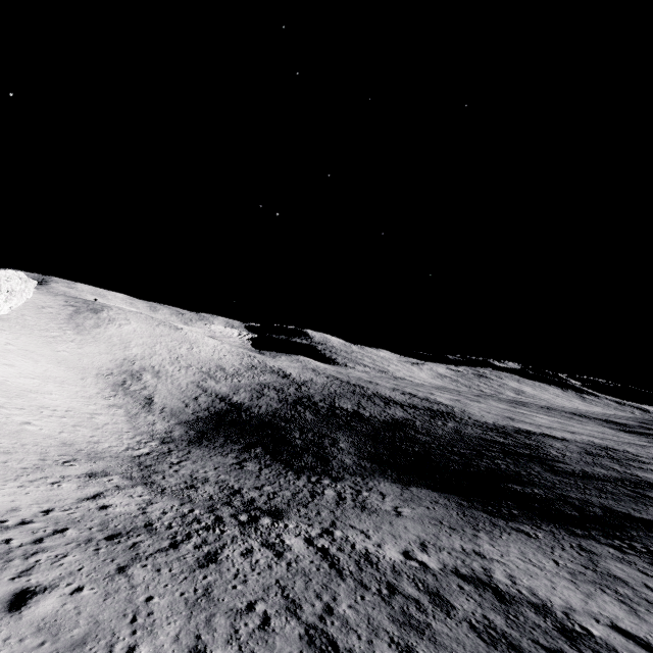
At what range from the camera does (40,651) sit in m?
7.55

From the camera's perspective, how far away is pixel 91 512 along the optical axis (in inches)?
675

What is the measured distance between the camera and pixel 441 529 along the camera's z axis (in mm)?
21266

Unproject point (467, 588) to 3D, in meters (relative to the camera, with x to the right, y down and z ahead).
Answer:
(5.97, 11.05, 13.79)

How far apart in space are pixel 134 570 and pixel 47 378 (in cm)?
4829

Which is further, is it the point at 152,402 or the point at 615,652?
the point at 152,402

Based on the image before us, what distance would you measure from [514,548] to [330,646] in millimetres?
14787

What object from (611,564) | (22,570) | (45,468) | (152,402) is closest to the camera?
(22,570)

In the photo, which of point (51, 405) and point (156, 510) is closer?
point (156, 510)

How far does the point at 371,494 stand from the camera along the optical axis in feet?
94.9

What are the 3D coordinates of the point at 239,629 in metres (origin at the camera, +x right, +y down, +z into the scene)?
(-2.53, 8.79, 9.48)

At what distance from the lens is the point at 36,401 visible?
38.1 m

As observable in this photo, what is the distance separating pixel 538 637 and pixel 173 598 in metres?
12.1

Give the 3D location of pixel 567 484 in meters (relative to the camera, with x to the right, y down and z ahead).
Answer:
(23.67, 15.47, 32.03)

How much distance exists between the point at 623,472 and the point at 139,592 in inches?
1906

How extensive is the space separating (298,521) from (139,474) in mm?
15270

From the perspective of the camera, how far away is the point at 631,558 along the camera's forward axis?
59.7 ft

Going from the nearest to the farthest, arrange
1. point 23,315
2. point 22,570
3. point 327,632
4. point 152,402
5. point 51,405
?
1. point 327,632
2. point 22,570
3. point 51,405
4. point 152,402
5. point 23,315

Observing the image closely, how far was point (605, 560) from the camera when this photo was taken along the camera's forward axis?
58.4ft

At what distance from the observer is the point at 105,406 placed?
47875 mm

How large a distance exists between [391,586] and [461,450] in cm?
3511

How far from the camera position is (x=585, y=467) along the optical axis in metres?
38.2

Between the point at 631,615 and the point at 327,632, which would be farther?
the point at 631,615
